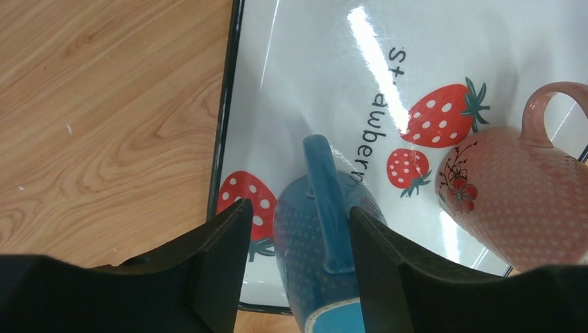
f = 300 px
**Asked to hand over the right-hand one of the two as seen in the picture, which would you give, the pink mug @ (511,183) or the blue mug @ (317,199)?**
the pink mug

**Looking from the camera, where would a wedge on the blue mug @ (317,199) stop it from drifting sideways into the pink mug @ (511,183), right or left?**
right

